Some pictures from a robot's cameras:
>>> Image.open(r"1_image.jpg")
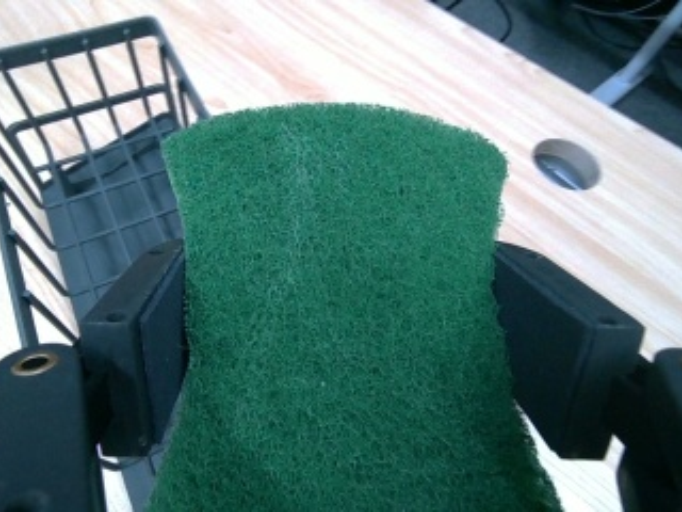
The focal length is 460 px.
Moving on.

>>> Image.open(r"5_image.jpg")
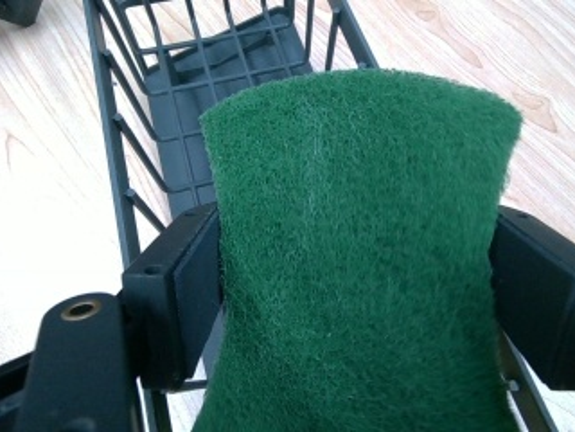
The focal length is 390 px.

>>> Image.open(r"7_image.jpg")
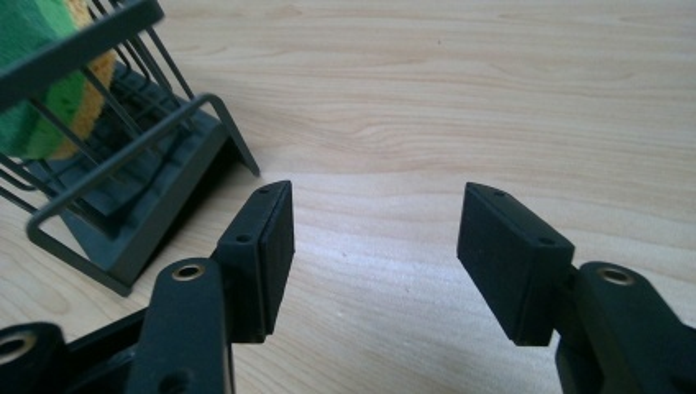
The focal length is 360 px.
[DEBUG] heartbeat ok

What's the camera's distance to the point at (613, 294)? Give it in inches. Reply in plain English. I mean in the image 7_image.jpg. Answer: About 2.4 inches.
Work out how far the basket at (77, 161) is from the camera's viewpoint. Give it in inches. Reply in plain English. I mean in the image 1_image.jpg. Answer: Close to 9.4 inches.
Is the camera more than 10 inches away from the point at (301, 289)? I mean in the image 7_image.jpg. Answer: no
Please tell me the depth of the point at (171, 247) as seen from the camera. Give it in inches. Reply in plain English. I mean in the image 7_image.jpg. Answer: Around 7.5 inches.
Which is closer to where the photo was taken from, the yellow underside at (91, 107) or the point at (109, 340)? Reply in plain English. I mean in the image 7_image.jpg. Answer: The point at (109, 340) is nearer.
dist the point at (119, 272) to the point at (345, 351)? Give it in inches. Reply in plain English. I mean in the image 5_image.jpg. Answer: Looks like 6.5 inches.
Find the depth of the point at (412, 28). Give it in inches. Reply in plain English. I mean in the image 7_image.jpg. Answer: 10.9 inches, roughly.
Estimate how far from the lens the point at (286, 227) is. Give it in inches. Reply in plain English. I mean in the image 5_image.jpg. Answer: Around 3.3 inches.
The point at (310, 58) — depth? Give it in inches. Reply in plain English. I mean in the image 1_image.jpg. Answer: The depth is 15.1 inches.
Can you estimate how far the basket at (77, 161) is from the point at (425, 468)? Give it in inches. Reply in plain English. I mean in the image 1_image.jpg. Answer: Looks like 9.6 inches.
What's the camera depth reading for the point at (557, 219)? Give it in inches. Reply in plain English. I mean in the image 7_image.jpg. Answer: 6.3 inches.
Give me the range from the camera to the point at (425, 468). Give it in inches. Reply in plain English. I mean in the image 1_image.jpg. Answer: Around 2.9 inches.
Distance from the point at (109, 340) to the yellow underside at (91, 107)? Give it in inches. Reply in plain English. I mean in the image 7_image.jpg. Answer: roughly 5.1 inches
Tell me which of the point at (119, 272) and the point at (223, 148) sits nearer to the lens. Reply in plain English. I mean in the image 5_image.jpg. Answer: It's the point at (223, 148).
